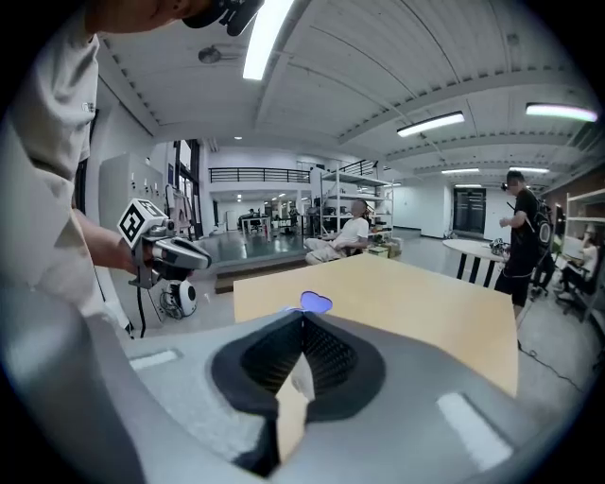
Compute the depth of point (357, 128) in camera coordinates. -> The depth at point (357, 128) is 2.42 metres.
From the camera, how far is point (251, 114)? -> Point (251, 114) sits 1.96 metres from the camera.
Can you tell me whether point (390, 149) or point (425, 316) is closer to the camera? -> Of point (390, 149) and point (425, 316), the camera is closer to point (425, 316).
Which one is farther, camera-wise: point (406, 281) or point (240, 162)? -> Ranking point (406, 281) and point (240, 162) by depth, the farther comes out as point (240, 162).
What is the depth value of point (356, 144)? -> In this image, the depth of point (356, 144) is roughly 3.23 metres.
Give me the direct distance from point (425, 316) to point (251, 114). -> The segment joining point (425, 316) and point (251, 114) has a length of 3.27 metres.
